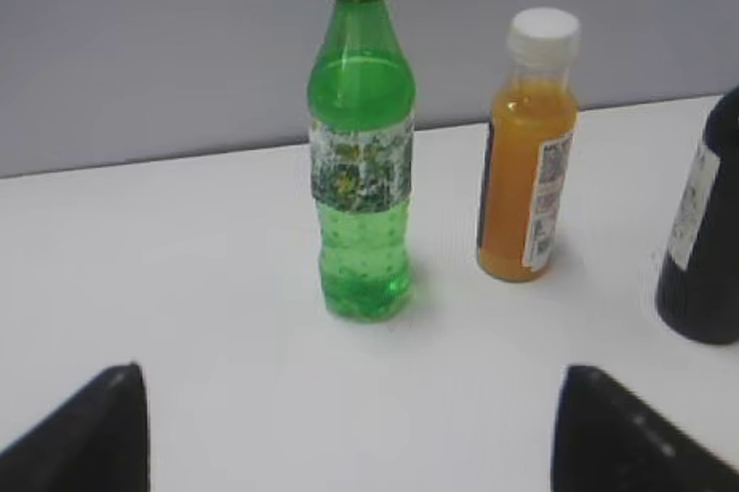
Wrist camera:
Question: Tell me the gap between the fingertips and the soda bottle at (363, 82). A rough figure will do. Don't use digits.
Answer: Eleven inches

